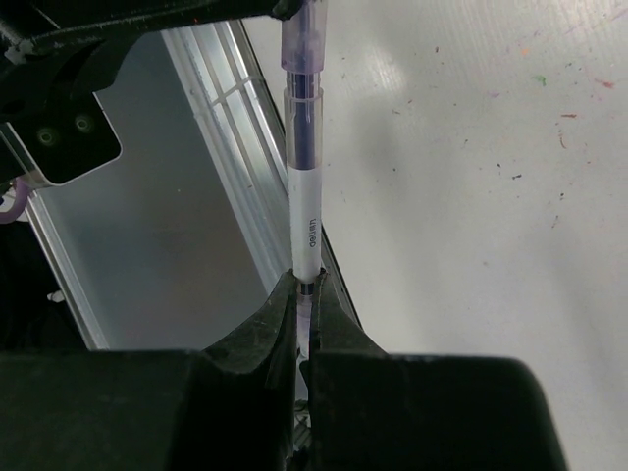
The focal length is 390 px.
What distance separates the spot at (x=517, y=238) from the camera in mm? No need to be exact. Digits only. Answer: 304
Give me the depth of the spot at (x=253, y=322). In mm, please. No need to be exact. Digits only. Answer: 96
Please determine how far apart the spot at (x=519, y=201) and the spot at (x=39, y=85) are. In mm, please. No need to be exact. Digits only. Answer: 300
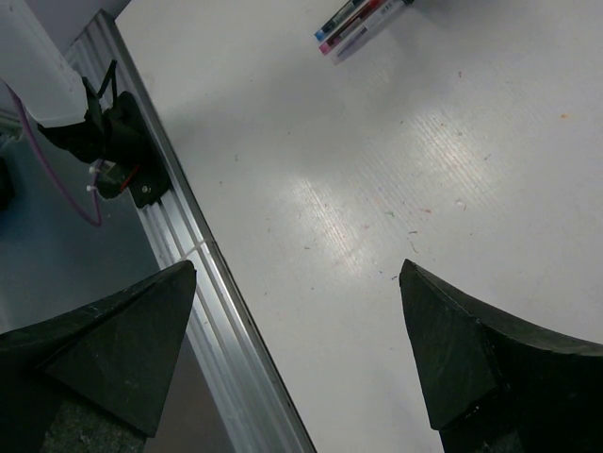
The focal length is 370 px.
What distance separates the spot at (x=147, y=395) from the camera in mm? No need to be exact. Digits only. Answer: 108
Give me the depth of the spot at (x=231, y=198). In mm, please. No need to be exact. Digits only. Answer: 503
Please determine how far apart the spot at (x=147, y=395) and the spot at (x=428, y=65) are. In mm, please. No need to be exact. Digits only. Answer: 415
